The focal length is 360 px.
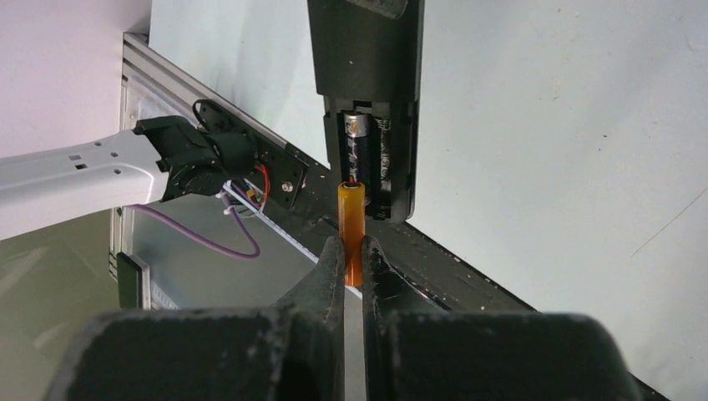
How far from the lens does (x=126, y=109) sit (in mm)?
636

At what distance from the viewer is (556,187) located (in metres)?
0.32

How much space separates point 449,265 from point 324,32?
12.50 inches

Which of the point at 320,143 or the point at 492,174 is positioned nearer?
the point at 492,174

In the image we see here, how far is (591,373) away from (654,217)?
0.34m

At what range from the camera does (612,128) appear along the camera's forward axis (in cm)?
28.3

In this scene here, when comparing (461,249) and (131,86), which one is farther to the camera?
(131,86)

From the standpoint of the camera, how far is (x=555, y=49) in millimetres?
288

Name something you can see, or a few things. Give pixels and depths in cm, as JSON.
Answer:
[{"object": "orange battery", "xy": [351, 220], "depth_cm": 13.4}, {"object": "remote", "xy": [367, 50], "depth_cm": 11.7}]

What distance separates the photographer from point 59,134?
1.934ft

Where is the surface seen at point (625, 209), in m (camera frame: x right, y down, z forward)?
(0.222, 0.006, 0.293)

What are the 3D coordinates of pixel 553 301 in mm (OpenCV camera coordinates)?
(190, 95, 343)

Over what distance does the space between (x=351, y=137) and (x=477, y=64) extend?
9.24 inches

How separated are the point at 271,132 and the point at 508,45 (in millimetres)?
298

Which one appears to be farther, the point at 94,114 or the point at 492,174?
the point at 94,114

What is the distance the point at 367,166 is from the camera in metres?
0.14

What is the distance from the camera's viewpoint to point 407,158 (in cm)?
14.0

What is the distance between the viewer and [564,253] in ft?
1.07
